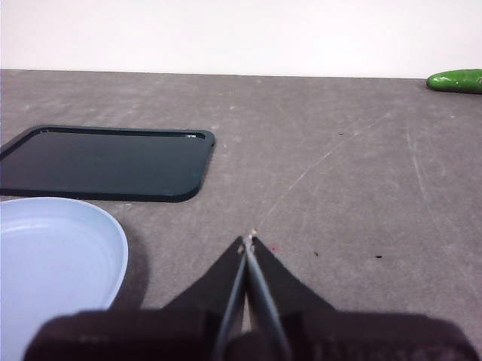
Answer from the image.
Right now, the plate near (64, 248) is 24 centimeters from the gripper tips.
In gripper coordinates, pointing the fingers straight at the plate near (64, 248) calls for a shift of 16 centimeters left and 9 centimeters down.
